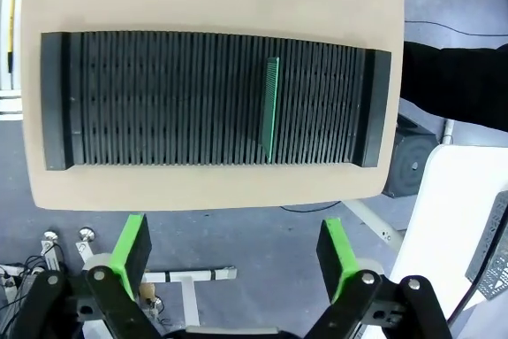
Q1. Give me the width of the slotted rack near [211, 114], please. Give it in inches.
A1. 7.0 inches

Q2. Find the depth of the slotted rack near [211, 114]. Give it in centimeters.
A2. 42.0 centimeters

